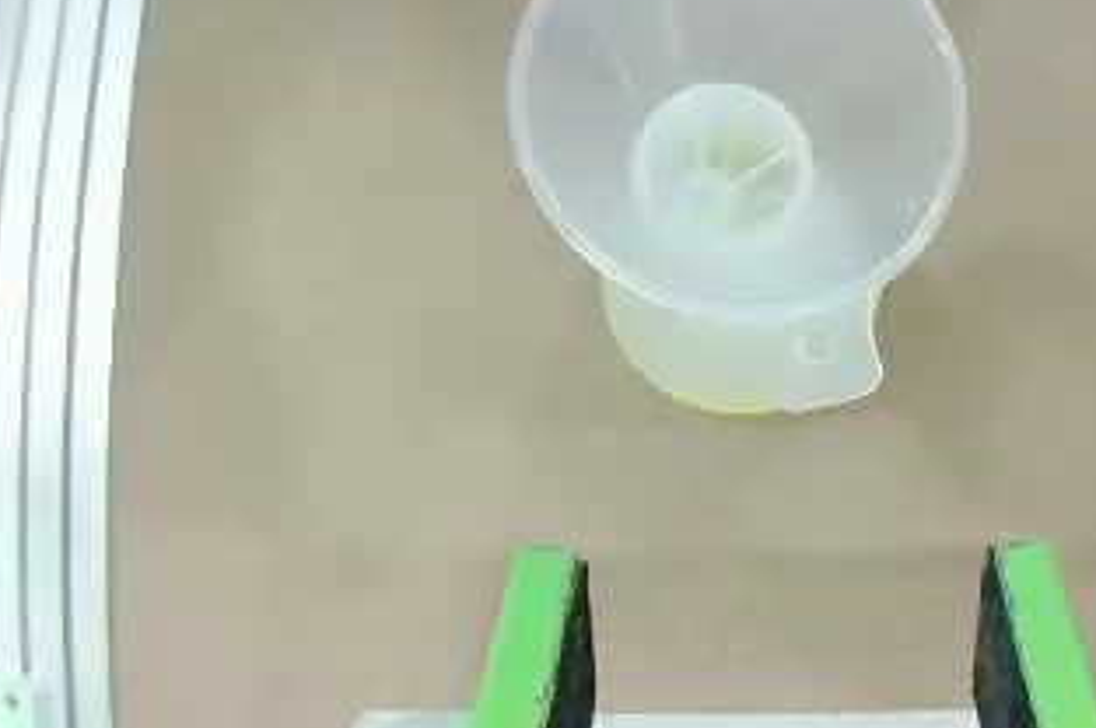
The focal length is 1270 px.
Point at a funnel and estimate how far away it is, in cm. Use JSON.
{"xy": [740, 106], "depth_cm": 32.0}
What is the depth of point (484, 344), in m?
0.481
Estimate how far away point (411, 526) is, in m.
0.470
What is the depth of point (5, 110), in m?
0.655
